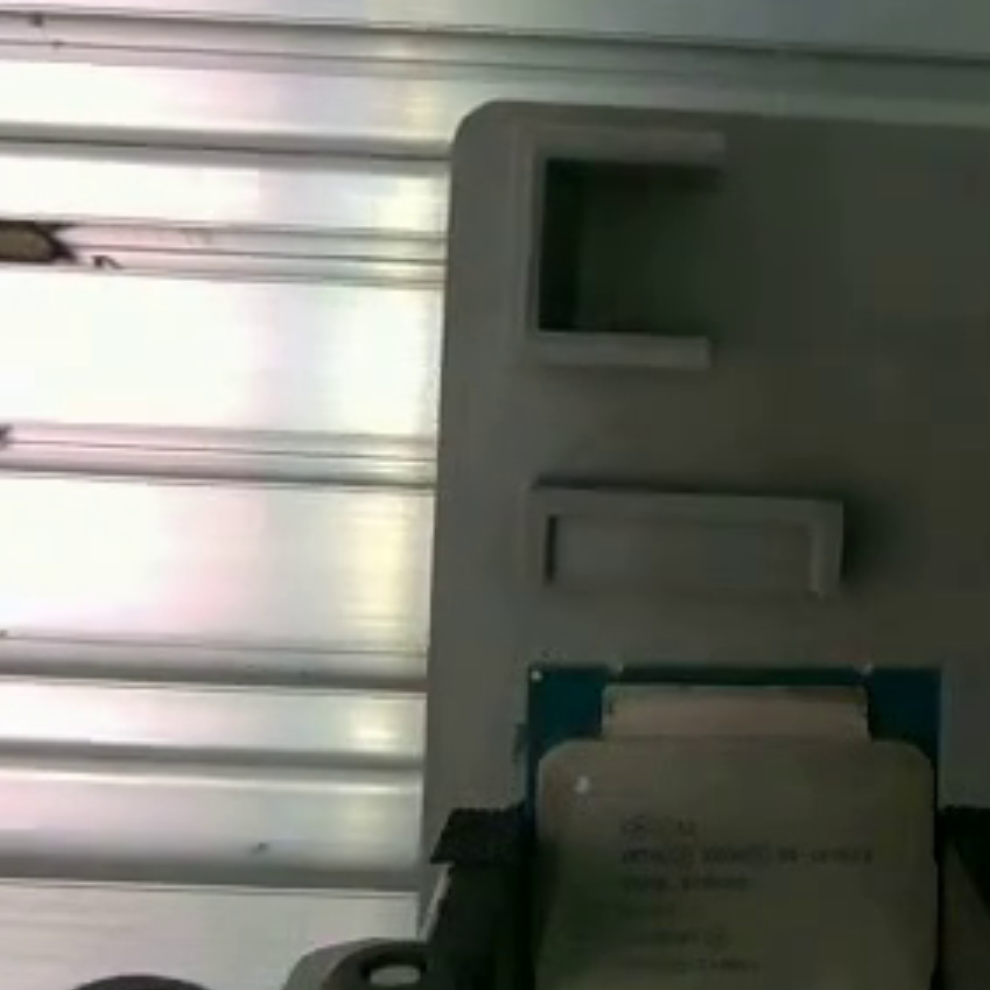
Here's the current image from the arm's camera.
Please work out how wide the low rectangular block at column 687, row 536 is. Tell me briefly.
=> Roughly 1.7 cm.
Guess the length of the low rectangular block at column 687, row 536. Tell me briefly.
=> Probably 5.5 cm.
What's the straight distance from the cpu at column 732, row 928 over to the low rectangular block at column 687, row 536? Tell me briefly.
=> Looks like 11.2 cm.
